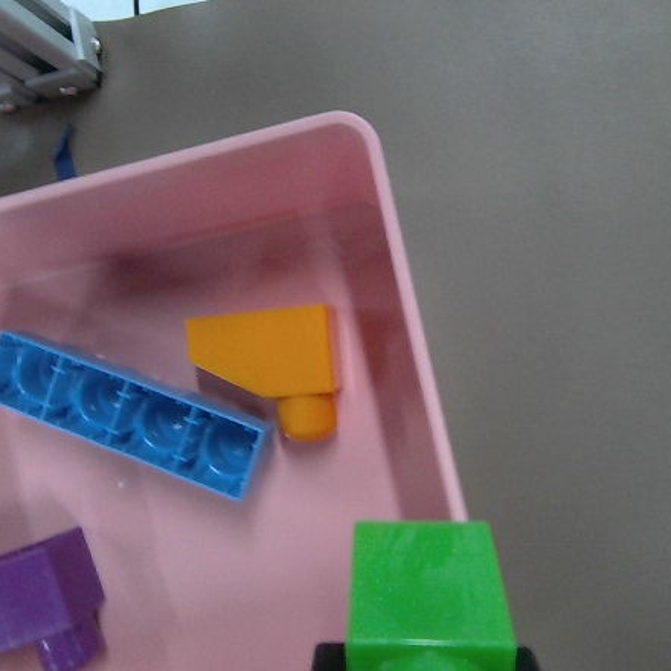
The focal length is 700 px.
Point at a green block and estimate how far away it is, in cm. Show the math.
Pixel: (430, 610)
Edges: (351, 596), (505, 596)
Span in pixels = 505 − 351 = 154 px
Actual span ≈ 3.0 cm
Depth = focal length × actual span ÷ span in pixels = 700 × 3.0 ÷ 154 = 13.6 cm
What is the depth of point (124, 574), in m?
0.340
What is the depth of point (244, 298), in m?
0.338
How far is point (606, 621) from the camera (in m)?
0.314
